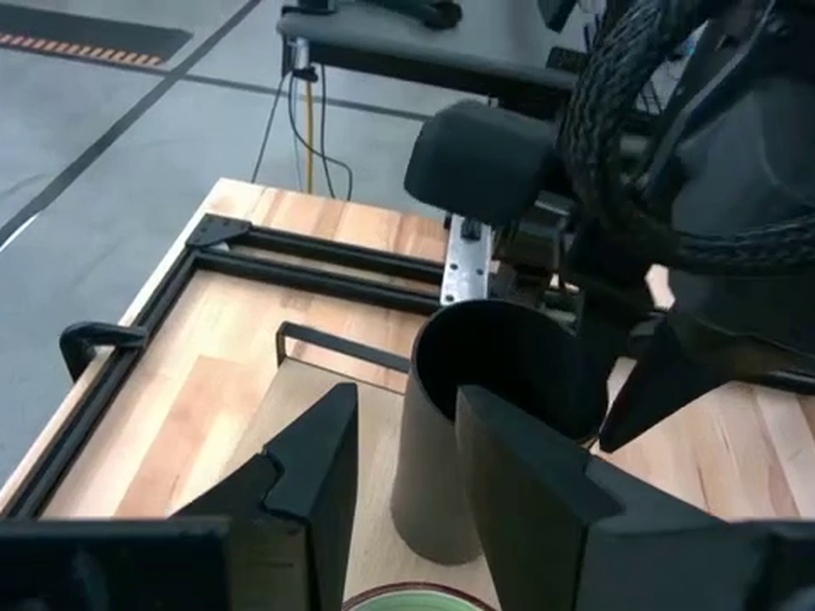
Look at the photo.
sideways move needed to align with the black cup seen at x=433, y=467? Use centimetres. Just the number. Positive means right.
1.9
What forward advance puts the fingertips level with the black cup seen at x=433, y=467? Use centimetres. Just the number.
8.8
